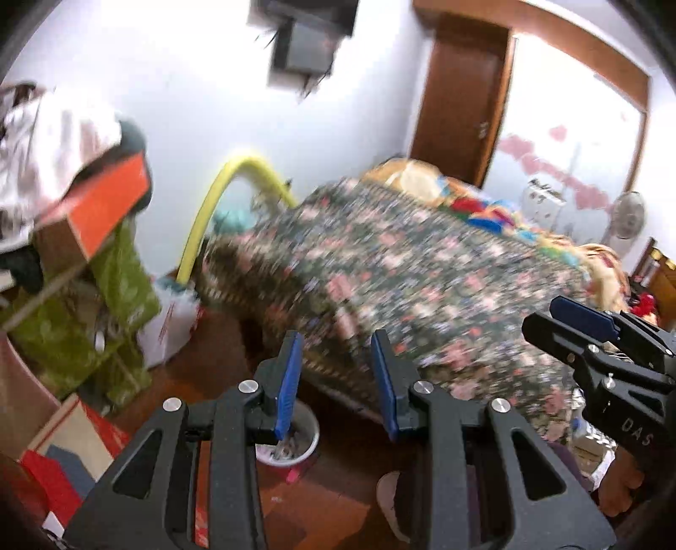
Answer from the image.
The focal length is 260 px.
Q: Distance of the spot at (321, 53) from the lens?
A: 99.7 cm
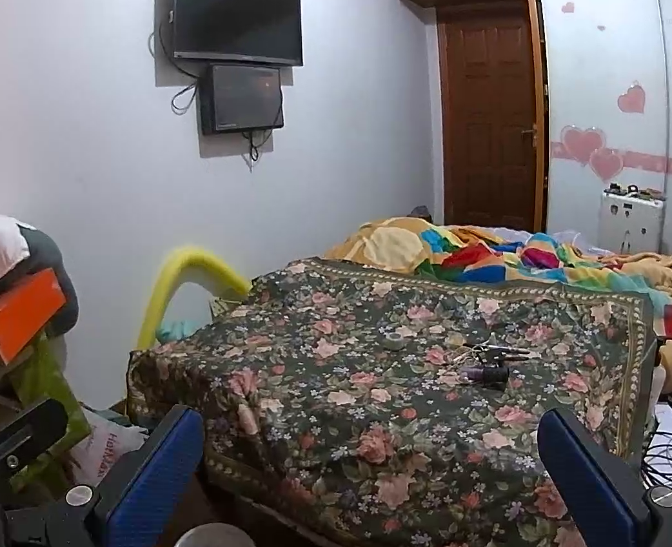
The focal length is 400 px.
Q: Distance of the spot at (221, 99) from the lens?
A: 139.6 cm
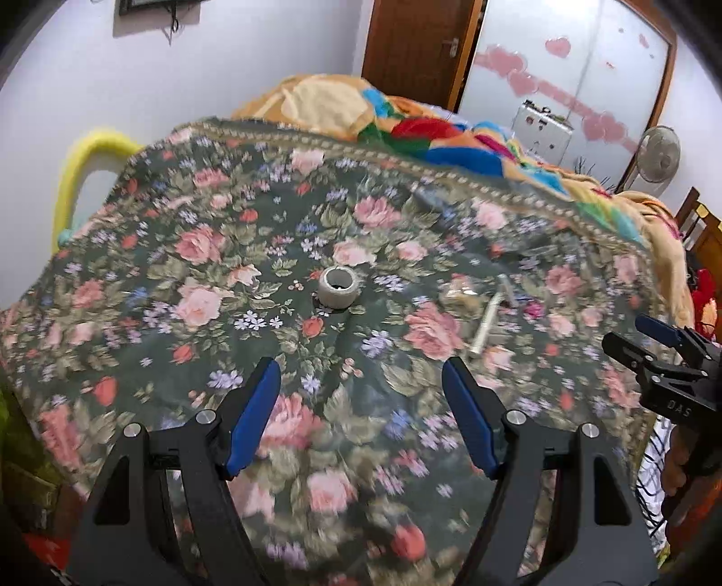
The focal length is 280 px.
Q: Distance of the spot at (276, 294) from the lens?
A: 25.8 cm
